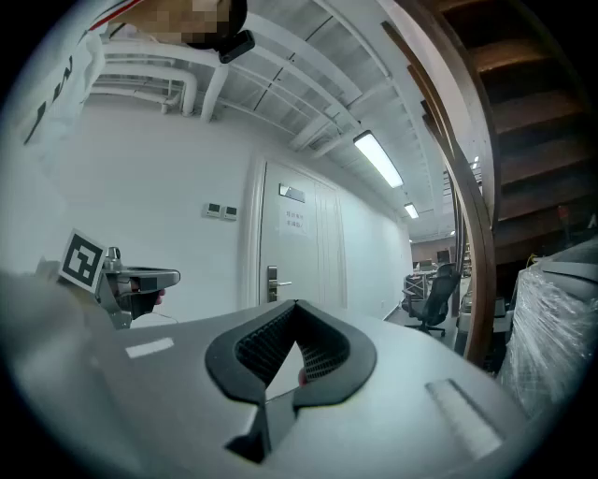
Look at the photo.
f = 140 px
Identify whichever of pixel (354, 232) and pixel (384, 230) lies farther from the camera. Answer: pixel (384, 230)
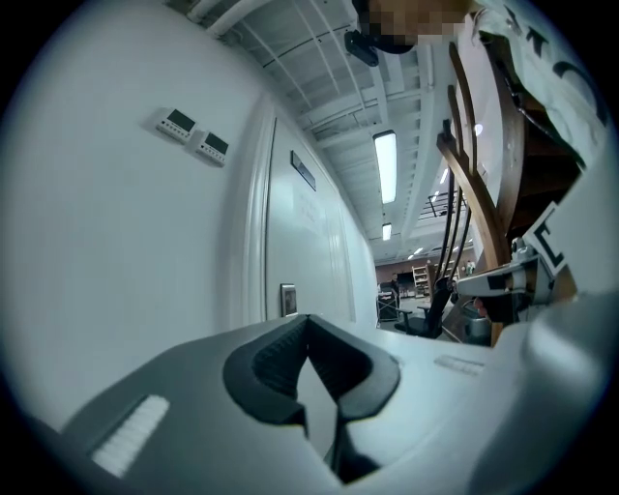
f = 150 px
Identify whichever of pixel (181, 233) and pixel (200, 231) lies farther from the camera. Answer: pixel (200, 231)
